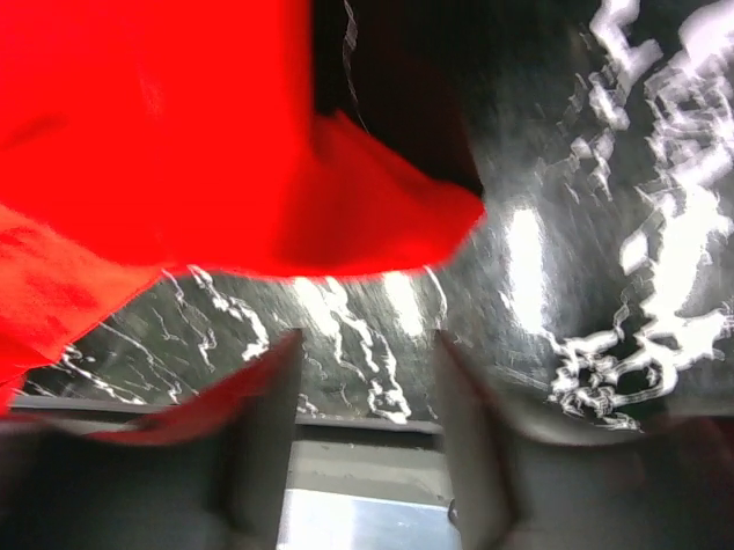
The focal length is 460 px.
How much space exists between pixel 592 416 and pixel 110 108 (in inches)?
9.70

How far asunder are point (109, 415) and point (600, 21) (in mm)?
440

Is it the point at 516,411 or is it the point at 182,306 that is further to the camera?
the point at 182,306

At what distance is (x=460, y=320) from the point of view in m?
0.189

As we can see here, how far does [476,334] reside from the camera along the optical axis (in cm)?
19.4

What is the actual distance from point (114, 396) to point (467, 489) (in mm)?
333

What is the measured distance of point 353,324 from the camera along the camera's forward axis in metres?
0.207

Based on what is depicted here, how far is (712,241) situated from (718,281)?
20 millimetres

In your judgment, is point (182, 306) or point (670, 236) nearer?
point (670, 236)

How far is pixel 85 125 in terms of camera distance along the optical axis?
143mm

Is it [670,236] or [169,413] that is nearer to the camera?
[169,413]

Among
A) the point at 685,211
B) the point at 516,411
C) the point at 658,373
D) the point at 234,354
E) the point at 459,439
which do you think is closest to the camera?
the point at 516,411

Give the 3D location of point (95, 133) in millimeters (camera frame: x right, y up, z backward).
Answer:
(-85, 44, -142)

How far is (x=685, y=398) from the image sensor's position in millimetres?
201

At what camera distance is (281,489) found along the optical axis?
0.113 metres

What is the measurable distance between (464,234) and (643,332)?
9.6cm

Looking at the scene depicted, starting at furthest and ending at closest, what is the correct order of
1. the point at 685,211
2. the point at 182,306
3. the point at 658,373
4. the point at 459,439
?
the point at 182,306 > the point at 658,373 > the point at 685,211 > the point at 459,439

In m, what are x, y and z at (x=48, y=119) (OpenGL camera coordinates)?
(-0.102, 0.050, -0.145)

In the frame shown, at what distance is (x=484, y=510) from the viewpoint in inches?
3.24

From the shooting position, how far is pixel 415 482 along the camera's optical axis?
1.157 ft

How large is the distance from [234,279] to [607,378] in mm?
172

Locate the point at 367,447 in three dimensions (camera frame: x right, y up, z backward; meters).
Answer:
(0.000, -0.123, -0.321)

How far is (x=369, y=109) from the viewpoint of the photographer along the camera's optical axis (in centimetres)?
12.5
